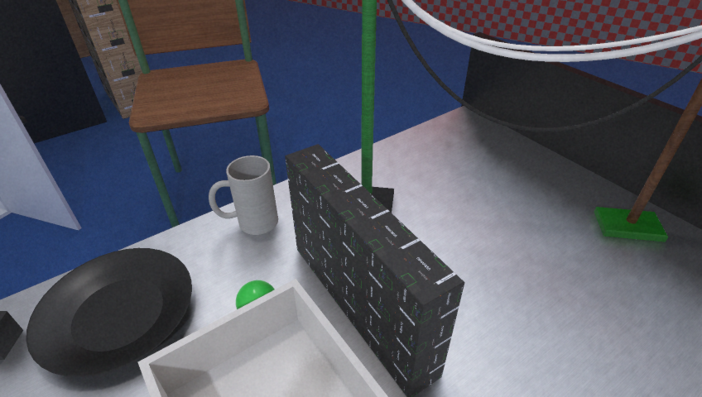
Question: the camera and the box at (374, 269) less than 110 cm apart? Format: JSON
Answer: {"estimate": true}

Question: So which is further, the surface at (420, 333) or the surface at (144, 0)? Format: JSON
Answer: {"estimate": "surface at (144, 0)"}

Question: Estimate the real-world distance between the box at (374, 269) and the surface at (175, 37). I need it in cm. Format: JSON
Answer: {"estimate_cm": 147.5}

Question: Work out how far the surface at (343, 310) is from the mug at (249, 194). I need it in cm. Format: JSON
Answer: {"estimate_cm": 22.8}

Question: Tell me the distance from the viewpoint to the mug at (249, 194). I need it in cm. Format: JSON
Answer: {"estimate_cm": 68.8}

Question: Where along the depth axis is the plate at (108, 312), counting from the camera, in cm? Format: JSON
Answer: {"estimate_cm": 62.5}

Question: Now determine: the surface at (175, 37) or the surface at (343, 310), which is farther from the camera? Format: JSON
Answer: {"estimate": "surface at (175, 37)"}

Question: which is nearer, the surface at (2, 368) or the surface at (81, 158)
Format: JSON
Answer: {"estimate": "surface at (2, 368)"}

